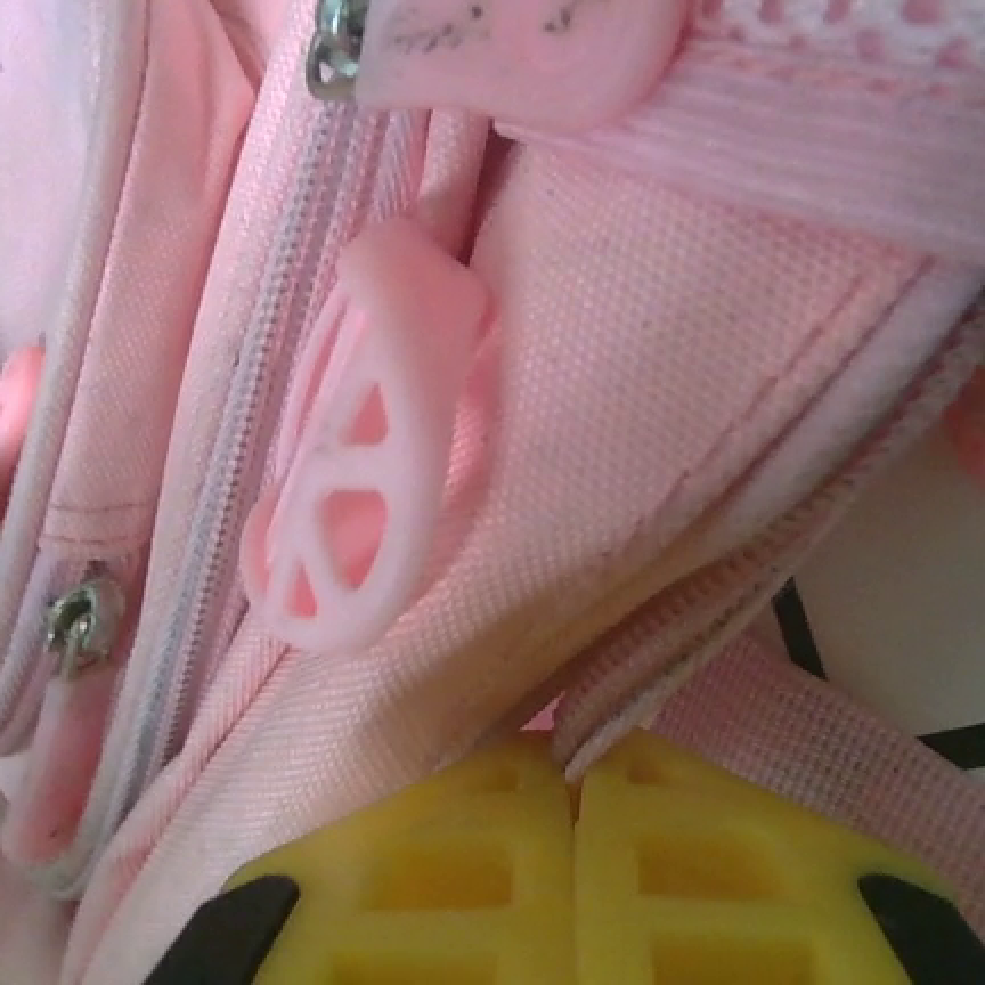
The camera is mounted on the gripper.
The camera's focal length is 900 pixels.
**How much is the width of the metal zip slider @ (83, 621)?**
1.2 cm.

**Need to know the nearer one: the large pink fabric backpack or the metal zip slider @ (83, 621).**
The large pink fabric backpack.

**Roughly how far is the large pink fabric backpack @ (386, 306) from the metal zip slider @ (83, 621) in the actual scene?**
7.9 cm.

